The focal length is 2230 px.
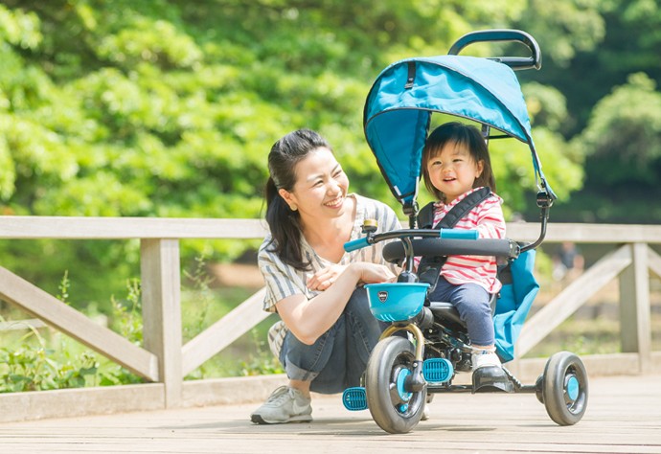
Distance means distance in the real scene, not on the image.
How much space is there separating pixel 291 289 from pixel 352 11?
2132 cm

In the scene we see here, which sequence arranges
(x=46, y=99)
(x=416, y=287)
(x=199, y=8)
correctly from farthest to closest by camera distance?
(x=199, y=8) > (x=46, y=99) > (x=416, y=287)

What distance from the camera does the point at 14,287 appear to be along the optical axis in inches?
369

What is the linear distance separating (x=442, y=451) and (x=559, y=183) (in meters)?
24.1

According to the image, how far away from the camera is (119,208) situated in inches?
929

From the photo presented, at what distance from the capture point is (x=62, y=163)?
2244 centimetres

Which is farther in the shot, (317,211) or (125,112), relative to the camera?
(125,112)

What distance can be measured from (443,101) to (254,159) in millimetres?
16981

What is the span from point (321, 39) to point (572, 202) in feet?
136

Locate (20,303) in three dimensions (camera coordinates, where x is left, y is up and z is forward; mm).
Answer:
(1303, -320, 9398)

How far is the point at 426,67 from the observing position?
7.88m

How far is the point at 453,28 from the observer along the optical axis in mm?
28828

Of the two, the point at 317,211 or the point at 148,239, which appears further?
the point at 148,239

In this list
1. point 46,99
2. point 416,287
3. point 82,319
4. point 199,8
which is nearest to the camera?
point 416,287

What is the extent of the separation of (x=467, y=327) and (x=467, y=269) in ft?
0.92

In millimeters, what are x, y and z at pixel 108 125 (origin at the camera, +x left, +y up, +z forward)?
(2472, 1126, 24906)

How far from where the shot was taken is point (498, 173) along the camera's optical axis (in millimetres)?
28031

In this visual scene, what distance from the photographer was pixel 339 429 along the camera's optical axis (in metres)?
7.96

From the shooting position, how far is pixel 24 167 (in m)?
22.9

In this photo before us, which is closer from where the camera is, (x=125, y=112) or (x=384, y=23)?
(x=125, y=112)

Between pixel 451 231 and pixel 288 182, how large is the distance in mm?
1107

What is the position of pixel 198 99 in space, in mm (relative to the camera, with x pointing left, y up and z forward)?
(1462, 1419, 24797)

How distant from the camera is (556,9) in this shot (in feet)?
181
